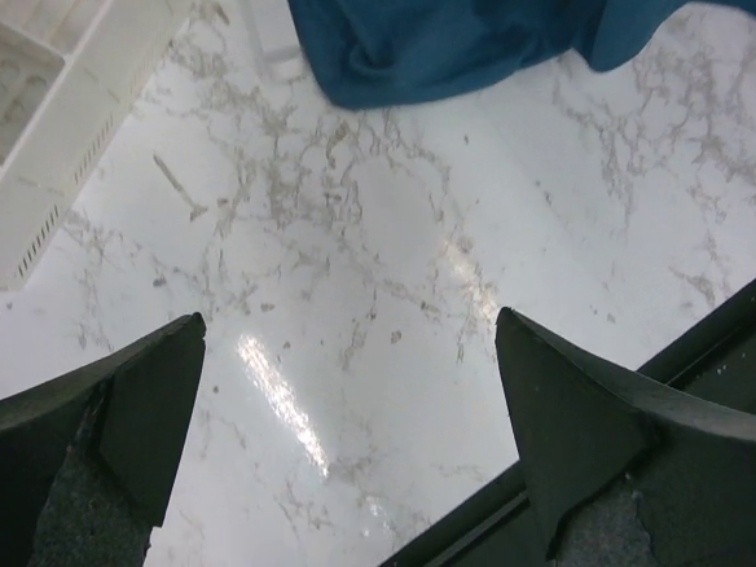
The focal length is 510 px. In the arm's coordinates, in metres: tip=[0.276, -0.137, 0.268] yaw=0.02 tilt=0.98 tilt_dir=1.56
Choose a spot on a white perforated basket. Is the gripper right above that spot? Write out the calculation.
White perforated basket: at (52, 35)
Spot straight below the gripper: (336, 315)
Offset right in the image: about -0.225 m
Offset up in the image: about 0.219 m
Image right, in the arm's axes = (cos(yaw), sin(yaw)) = (cos(0.02), sin(0.02)) = (1.000, 0.020)
Image up, in the arm's axes = (-sin(yaw), cos(yaw)) = (-0.020, 1.000)
Move = offset right * image right + offset up * image up = -0.225 * (1.000, 0.020) + 0.219 * (-0.020, 1.000) = (-0.229, 0.214) m
Goal = tip + move = (0.276, -0.137) + (-0.229, 0.214) = (0.047, 0.077) m
Distance to move = sqrt((-0.229)^2 + 0.214^2) = 0.313 m
Lined up (within 0.02 m)? 0.313 >= 0.02, so no
